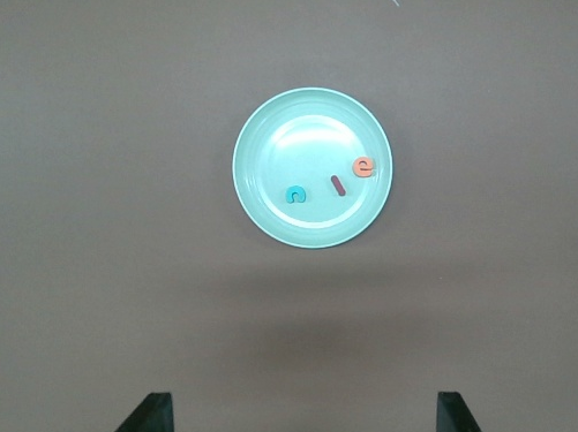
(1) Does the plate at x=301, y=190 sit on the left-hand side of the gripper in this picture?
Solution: yes
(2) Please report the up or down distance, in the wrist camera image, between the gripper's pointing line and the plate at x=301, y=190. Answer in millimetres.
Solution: up 80 millimetres
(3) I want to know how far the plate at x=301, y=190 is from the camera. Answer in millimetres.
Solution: 574 millimetres
